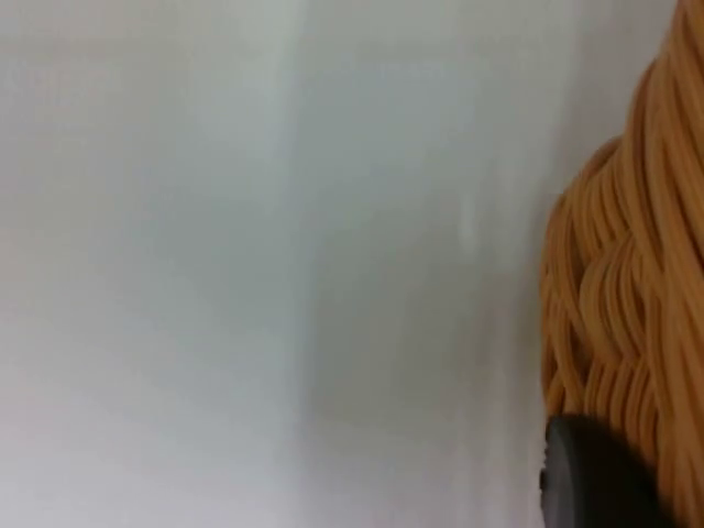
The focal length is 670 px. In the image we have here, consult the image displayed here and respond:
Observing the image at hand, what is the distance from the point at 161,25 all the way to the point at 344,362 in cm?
9.7

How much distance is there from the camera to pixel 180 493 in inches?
6.44

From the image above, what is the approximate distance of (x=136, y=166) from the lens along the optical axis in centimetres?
16.6

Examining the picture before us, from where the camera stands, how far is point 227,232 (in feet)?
0.559

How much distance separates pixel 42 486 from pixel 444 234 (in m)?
0.117

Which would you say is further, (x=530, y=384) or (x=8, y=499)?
(x=530, y=384)

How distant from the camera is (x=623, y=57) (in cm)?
20.3

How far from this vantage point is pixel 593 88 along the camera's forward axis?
0.200 meters

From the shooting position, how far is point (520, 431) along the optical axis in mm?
186

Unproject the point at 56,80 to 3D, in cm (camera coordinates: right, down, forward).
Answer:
(-7.2, -4.7, 16.3)

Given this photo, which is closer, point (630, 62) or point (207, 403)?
point (207, 403)

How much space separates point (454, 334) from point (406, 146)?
0.174 feet

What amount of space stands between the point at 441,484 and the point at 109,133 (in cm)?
12.3

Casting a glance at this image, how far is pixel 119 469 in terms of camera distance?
0.160 meters

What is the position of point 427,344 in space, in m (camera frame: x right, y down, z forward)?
(0.019, 0.019, 0.181)

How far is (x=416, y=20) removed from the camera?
188mm

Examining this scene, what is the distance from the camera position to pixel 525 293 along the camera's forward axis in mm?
189

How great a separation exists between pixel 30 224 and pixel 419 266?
9.7 cm

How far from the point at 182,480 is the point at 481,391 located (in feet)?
0.264

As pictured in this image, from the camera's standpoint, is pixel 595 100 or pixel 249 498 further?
pixel 595 100

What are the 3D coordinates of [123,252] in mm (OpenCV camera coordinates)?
(-56, -6, 164)
